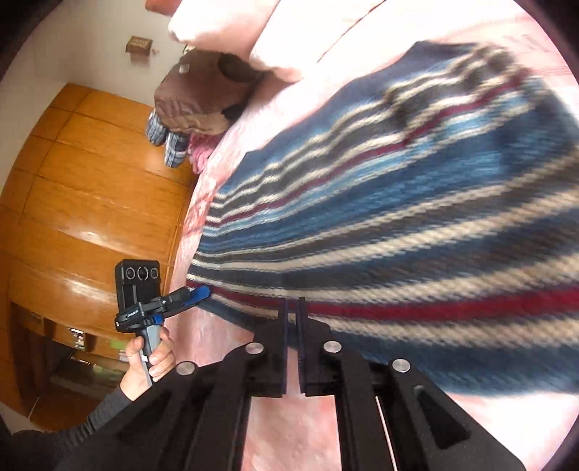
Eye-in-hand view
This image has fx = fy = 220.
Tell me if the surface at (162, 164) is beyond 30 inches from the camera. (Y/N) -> Y.
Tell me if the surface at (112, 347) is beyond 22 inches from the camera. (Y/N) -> Y.
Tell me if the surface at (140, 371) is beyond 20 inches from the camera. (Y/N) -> N.
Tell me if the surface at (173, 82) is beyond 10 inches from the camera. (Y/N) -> Y.
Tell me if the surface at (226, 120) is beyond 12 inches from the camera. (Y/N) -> Y.
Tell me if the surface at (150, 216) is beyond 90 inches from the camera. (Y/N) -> N.
